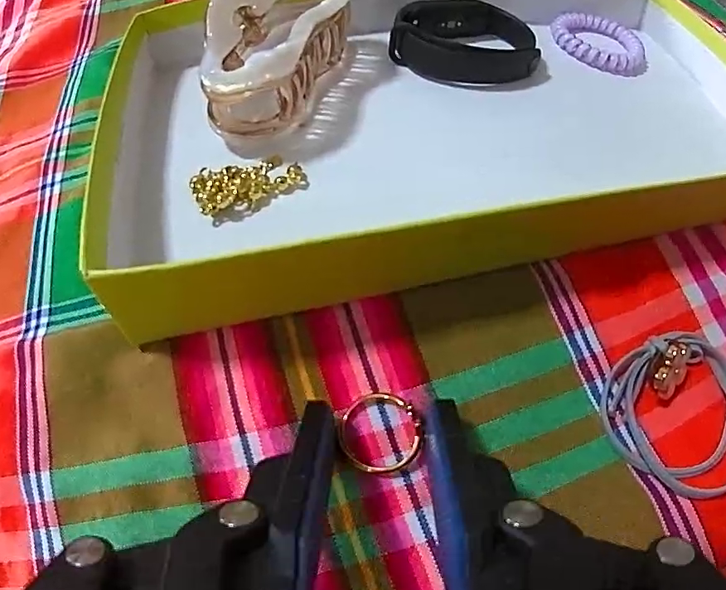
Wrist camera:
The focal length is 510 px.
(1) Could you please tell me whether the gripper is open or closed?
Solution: The gripper is partly open, with a gap between its jaws.
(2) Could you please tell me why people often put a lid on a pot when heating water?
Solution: A lid keeps heat and steam in, so the water boils sooner.
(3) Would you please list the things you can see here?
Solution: Box, claw clip, gold beaded chain, black wristband, purple coil hair tie, gold ring, grey cord band, plaid cloth, gripper.
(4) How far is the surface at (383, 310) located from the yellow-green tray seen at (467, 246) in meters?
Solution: 0.031 m.
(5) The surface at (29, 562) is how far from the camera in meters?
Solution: 0.101 m.
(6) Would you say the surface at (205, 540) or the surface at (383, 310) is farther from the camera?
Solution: The surface at (383, 310).
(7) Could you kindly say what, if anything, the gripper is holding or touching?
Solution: A thin gold-coloured ring is between the gripper's jaws and seems to be touching them, though I can't tell if it is held firmly.
